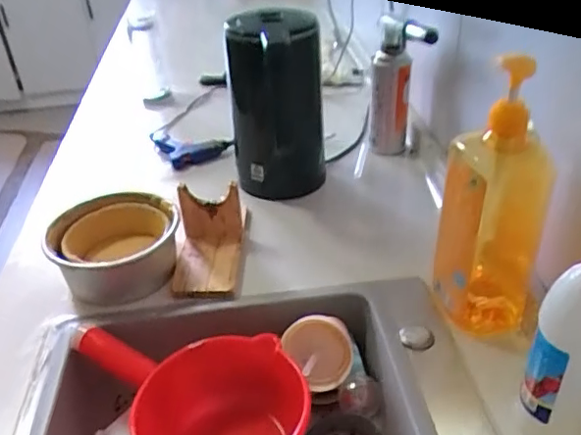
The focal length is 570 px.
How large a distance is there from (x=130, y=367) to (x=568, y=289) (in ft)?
1.459

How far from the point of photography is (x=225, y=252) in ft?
2.466

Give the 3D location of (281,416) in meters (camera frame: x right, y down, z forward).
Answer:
(-0.010, 0.224, 0.635)

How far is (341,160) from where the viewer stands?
38.66 inches

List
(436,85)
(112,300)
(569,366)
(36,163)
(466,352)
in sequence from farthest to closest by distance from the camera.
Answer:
(36,163)
(436,85)
(112,300)
(466,352)
(569,366)

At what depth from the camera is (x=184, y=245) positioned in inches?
29.79

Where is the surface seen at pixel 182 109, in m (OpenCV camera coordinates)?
(-0.217, -0.217, 1.132)

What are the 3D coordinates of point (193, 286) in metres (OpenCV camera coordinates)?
(-0.121, 0.087, 0.711)

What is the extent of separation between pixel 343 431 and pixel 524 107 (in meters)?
0.384

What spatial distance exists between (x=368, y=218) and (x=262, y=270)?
0.566 feet

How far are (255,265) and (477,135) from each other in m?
0.348

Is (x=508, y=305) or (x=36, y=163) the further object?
(x=36, y=163)

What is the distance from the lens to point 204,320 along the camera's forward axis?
26.02 inches

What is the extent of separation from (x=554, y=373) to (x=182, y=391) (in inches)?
15.40

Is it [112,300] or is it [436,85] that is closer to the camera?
[112,300]

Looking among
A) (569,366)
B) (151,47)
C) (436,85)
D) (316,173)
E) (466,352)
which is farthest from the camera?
(151,47)

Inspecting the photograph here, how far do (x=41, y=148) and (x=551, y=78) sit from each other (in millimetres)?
2647

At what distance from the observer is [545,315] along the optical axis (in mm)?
456

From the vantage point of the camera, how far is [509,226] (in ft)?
1.981

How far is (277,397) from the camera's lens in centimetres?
63.2

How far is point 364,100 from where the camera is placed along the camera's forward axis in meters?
1.240

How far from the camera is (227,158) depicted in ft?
3.172

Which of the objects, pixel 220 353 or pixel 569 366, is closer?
pixel 569 366
